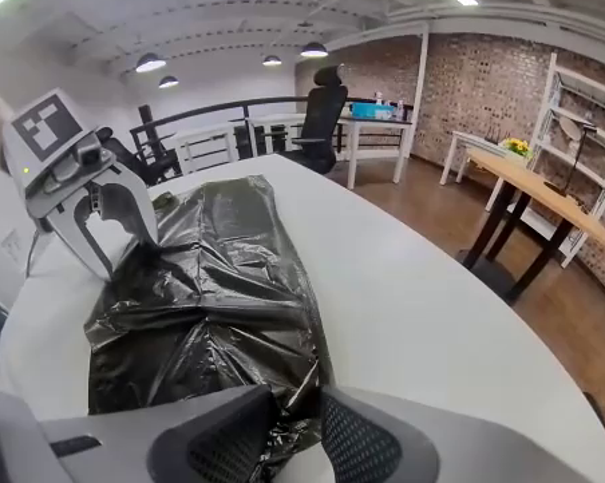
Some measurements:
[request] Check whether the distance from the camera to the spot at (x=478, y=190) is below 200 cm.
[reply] No
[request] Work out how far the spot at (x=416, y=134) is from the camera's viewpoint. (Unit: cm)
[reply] 342.1 cm
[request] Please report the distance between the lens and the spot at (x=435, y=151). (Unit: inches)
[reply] 124.8 in
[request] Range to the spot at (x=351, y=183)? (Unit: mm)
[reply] 2257 mm
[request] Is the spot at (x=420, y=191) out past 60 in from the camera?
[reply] Yes
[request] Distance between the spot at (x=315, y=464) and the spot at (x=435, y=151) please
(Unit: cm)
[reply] 427.5 cm
